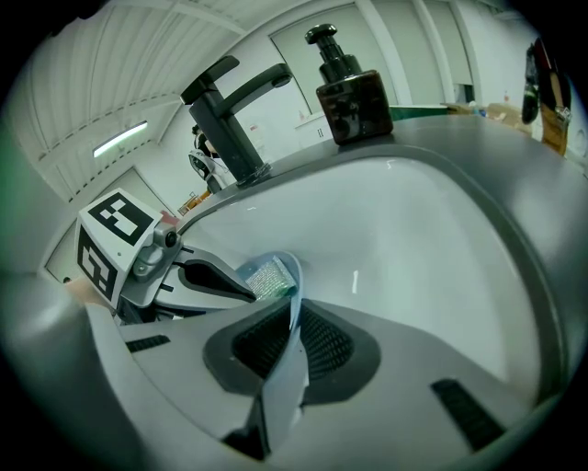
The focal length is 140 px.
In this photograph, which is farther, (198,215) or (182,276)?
(198,215)

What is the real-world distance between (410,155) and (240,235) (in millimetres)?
261

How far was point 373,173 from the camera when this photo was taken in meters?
0.119

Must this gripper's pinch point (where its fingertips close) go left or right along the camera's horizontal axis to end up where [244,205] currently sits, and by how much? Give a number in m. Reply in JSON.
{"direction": "left", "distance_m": 0.074}

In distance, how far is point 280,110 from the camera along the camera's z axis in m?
2.001

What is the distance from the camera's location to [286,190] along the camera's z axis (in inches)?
6.81

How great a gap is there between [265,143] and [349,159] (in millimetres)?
2981

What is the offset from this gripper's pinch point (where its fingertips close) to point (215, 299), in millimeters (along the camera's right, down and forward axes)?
(-73, 13, 14)

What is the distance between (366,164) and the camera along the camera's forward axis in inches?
4.79

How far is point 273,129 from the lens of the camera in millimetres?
2252

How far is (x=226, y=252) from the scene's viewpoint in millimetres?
284

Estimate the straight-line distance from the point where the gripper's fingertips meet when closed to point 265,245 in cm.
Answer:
13.6

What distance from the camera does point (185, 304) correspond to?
97mm

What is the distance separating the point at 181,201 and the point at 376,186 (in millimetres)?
4934

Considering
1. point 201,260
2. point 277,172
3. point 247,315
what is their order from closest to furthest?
point 247,315 < point 201,260 < point 277,172

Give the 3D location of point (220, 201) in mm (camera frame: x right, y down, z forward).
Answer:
(-134, -56, 227)

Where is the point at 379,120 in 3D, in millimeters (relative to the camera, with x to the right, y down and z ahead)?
(85, -115, 105)

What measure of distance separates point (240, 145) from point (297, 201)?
0.402ft

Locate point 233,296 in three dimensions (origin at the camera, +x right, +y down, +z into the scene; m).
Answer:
(-0.067, 0.069, 0.136)

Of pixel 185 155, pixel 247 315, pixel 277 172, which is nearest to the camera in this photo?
pixel 247 315

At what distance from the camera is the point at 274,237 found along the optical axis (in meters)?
0.216

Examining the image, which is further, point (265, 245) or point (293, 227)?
point (265, 245)

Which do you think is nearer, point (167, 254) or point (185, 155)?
point (167, 254)

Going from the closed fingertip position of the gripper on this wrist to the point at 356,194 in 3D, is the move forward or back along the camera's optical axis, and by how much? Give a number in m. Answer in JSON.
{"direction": "forward", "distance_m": 0.031}

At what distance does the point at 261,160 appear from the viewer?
0.211 m

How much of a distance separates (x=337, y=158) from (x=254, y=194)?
0.122 meters
